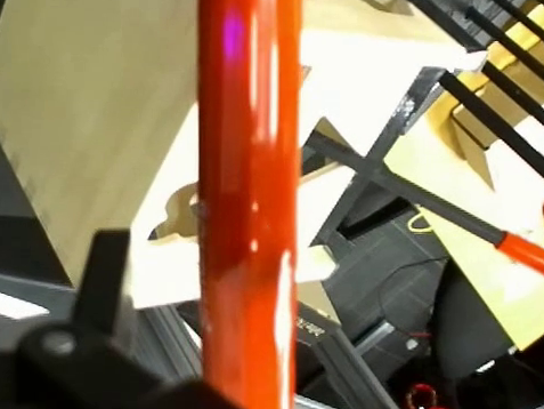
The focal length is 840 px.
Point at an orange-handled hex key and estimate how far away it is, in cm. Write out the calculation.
Position in the image: (251, 151)
Edge pixels: (198, 177), (298, 178)
Apparent span = √((298 − 198)² + (178 − 177)²) = 100 px
True span ≈ 1.9 cm
Depth = focal length × true span / apparent span = 840 × 1.9 / 100 = 16.0 cm
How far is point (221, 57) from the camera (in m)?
0.150
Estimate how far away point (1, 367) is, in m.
0.115
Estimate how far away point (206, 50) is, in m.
0.152
